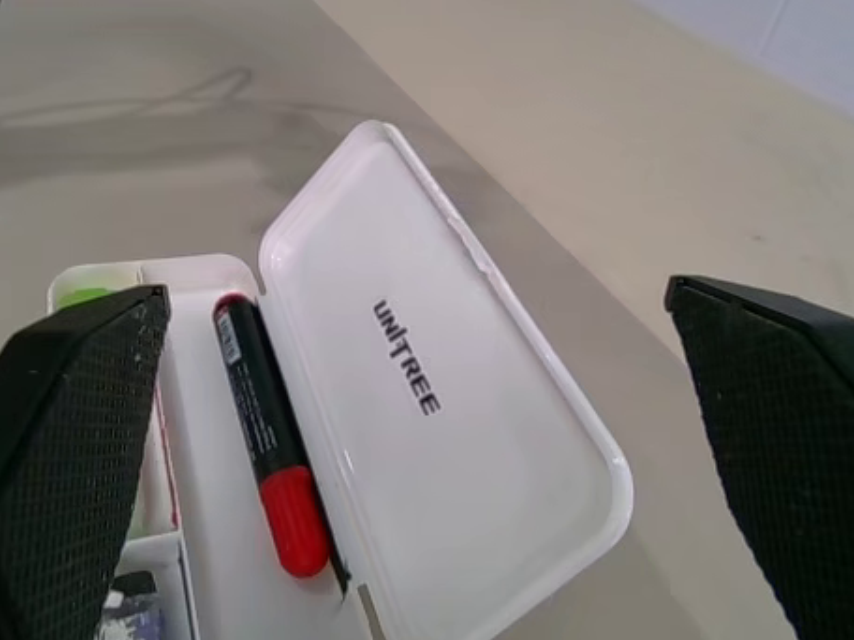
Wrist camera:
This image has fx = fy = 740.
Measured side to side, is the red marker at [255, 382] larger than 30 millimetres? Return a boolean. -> false
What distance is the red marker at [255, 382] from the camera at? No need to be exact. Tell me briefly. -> From the lens, the red marker at [255, 382] is about 28 centimetres away.
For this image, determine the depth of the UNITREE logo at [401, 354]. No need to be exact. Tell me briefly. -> Seen from the camera, the UNITREE logo at [401, 354] lies at a depth of 25 centimetres.
